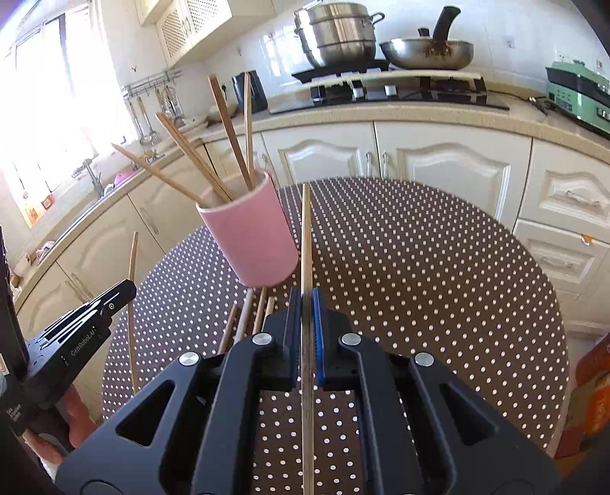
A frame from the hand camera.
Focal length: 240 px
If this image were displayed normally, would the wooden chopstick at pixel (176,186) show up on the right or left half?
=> left
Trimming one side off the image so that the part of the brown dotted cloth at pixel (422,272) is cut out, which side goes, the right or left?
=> right
